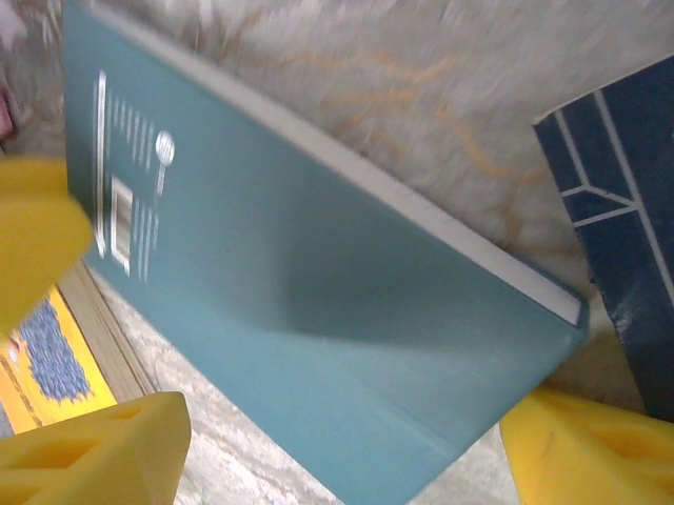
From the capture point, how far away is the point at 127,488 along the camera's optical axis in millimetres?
70

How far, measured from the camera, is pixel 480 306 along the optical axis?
75 millimetres

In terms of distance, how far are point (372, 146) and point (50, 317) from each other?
0.191 m

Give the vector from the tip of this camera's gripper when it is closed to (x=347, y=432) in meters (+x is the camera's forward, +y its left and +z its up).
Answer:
(0.013, -0.001, -0.011)

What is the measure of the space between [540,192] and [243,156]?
0.062m

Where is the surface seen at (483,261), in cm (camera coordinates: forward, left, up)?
(7.5, -2.7, -0.2)

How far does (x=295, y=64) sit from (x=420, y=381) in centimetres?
7.7

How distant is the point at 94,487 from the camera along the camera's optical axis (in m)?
0.061

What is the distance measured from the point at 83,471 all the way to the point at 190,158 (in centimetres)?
7.0

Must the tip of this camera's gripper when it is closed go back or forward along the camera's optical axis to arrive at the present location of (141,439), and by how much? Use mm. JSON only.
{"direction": "back", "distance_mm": 19}

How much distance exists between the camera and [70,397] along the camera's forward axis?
0.220 m

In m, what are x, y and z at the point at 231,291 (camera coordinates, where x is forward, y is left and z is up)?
(0.111, 0.029, -0.011)

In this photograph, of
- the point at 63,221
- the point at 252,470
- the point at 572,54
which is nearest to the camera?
the point at 572,54

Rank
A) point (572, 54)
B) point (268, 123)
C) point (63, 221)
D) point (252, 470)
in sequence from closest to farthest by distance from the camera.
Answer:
point (572, 54), point (268, 123), point (63, 221), point (252, 470)

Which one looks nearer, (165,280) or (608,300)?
(608,300)

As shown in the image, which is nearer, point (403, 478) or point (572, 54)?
point (572, 54)

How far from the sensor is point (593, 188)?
0.226 feet

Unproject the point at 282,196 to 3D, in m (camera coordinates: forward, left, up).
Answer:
(0.090, 0.012, 0.012)

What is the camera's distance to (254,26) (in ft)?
0.320

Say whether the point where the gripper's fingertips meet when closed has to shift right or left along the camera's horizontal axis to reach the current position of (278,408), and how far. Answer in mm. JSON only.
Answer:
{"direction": "left", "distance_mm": 18}

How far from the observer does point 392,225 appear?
0.079 m

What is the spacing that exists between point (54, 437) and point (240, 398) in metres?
0.061

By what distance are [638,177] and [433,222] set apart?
3.4cm

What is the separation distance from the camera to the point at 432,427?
91mm

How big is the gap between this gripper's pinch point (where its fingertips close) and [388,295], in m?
0.030

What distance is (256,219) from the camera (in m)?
0.097

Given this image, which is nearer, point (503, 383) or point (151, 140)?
point (503, 383)
